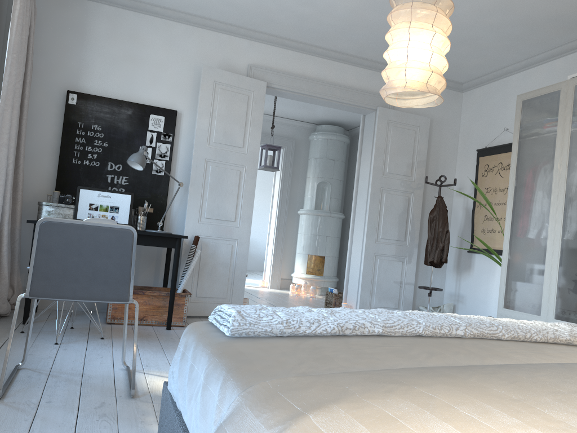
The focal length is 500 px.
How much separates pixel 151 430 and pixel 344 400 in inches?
57.3

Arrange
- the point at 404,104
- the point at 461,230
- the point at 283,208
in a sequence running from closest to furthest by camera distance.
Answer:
the point at 404,104 < the point at 461,230 < the point at 283,208

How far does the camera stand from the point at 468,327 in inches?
59.9

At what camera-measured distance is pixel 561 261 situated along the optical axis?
597cm

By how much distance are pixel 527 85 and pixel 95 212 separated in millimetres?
4242

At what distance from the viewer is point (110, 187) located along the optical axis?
176 inches

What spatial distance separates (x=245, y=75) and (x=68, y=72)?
161cm

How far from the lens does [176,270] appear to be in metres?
4.01

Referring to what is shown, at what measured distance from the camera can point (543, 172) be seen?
20.2ft

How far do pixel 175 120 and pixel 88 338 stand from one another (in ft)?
7.14

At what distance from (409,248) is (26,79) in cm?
402

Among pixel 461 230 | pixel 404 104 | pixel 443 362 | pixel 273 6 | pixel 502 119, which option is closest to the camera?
pixel 443 362

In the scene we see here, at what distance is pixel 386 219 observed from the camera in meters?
5.42

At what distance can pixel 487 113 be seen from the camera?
544 cm

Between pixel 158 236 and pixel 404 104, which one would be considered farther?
pixel 158 236

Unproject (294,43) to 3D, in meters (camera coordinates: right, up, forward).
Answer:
(0.07, 1.84, 5.04)

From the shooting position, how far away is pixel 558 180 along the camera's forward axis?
3.60m

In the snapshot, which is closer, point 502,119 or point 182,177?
point 182,177

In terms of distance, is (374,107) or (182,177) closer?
(182,177)

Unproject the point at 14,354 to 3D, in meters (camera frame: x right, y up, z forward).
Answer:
(-1.56, -0.73, 2.85)

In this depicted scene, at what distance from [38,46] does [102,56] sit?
0.52 metres

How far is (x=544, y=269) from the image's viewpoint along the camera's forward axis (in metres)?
5.99

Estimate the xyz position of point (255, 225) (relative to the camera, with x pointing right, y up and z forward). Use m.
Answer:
(-0.81, 0.01, 12.29)
